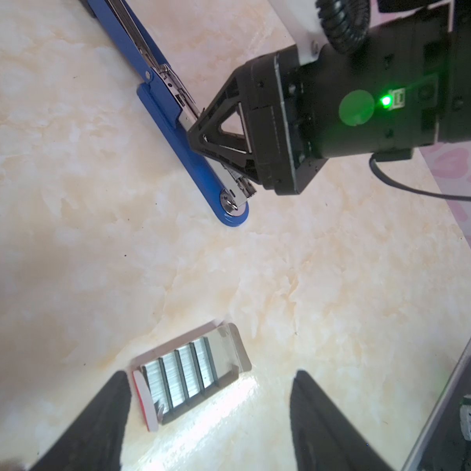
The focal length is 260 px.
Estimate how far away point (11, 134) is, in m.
0.191
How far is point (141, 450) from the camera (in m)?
0.173
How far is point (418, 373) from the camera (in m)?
0.318
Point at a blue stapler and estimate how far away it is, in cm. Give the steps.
Location: (225, 188)
Edges: (153, 119), (189, 94)
Apparent size = sqrt((189 - 153)^2 + (119 - 94)^2) = 44 px
Real size ≈ 3.9 cm
Depth = focal length * real size / apparent size = 260 * 3.9 / 44 = 23.0 cm
